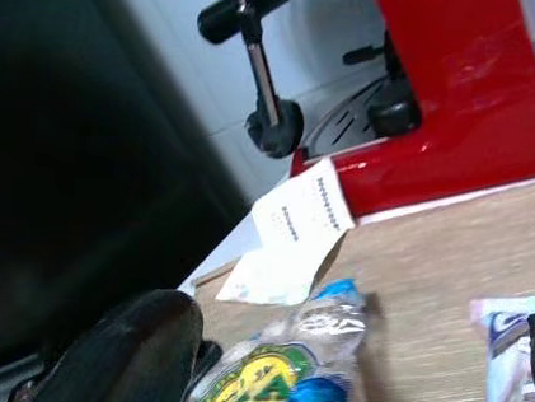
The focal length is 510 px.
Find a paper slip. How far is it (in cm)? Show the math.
Position in the image: (301, 218)
Edge pixels: (246, 302), (334, 169)
Size in pixels = sqrt((334 - 246)^2 + (302 - 169)^2) = 159 px
Actual size ≈ 10.5 cm
Distance from the camera = focal length * actual size / size in pixels = 510 * 10.5 / 159 = 33.7 cm
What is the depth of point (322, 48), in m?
0.547
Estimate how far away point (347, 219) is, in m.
0.335
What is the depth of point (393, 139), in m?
0.321
